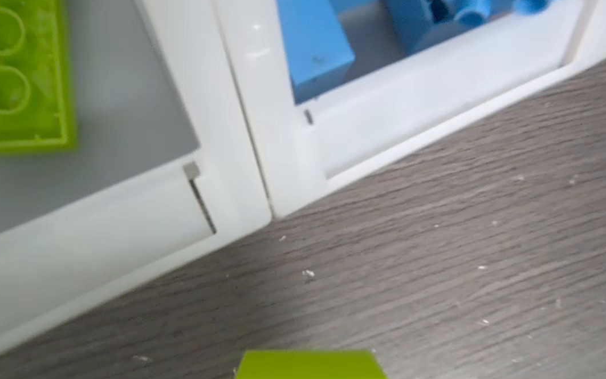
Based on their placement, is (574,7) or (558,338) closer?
(574,7)

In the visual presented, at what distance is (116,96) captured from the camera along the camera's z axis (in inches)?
5.19

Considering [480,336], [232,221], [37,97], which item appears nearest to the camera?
[232,221]

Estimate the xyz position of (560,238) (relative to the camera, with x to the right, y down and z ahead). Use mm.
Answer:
(106, 19, 155)

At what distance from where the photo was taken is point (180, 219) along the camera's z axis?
9.2cm

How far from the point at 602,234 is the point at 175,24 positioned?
17.9cm

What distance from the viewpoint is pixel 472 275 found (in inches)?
5.73

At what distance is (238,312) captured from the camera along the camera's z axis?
5.07 inches

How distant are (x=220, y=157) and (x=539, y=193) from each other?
13.5cm

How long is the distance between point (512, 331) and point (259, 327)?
0.326 feet

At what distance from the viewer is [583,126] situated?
0.537 feet

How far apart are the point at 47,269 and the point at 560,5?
147 millimetres

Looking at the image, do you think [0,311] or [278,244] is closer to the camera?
[0,311]

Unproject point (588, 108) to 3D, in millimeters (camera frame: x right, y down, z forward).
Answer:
(121, -31, 165)

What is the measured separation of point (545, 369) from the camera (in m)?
0.146

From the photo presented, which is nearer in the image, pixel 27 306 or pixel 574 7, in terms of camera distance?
pixel 27 306

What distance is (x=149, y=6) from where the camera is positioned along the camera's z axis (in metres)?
0.064

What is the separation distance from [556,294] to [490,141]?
0.064 meters

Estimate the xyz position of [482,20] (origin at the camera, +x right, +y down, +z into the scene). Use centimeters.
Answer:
(5.2, -4.5, 11.6)

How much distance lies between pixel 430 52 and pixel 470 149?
0.063m

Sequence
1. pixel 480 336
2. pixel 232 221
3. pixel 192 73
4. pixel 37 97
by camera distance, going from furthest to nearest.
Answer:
pixel 480 336
pixel 37 97
pixel 232 221
pixel 192 73

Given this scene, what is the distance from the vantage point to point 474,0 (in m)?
0.111

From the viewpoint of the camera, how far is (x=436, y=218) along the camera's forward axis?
14.6 centimetres
